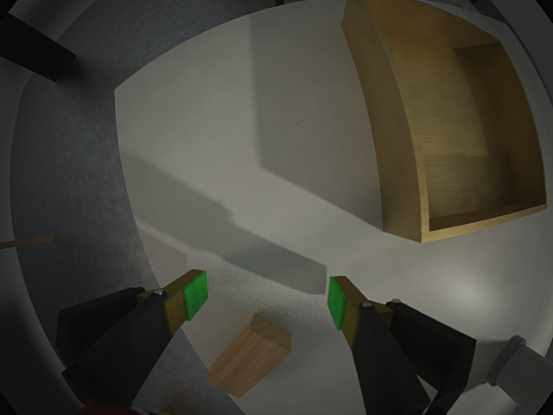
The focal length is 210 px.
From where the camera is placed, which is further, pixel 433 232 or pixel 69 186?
pixel 69 186

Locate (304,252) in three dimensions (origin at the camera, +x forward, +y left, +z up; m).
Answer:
(0.132, -0.018, -0.029)

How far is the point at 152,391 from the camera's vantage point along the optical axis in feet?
3.617

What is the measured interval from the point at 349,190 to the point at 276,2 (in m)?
1.587

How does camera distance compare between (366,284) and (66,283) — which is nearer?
(366,284)

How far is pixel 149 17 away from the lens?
1.055 meters

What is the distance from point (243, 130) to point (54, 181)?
235.1 centimetres

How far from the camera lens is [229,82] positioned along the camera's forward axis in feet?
0.439

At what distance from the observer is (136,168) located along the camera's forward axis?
0.461 ft

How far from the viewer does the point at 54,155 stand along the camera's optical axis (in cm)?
115.0

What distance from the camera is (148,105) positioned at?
139mm

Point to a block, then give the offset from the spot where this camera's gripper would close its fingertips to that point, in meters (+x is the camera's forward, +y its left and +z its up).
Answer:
[250, 356], offset (-0.013, 0.011, -0.047)

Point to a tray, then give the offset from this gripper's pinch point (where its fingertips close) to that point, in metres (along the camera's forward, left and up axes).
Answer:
(443, 121), offset (-0.007, -0.142, 0.122)

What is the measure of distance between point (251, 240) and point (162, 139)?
10.4cm

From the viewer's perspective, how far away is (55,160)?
114.8 cm

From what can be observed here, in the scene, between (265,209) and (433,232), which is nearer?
(433,232)

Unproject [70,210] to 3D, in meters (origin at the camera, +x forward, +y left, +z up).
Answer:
(1.123, 1.741, -0.026)

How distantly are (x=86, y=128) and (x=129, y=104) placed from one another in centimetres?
180.7

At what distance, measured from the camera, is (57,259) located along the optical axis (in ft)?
3.812
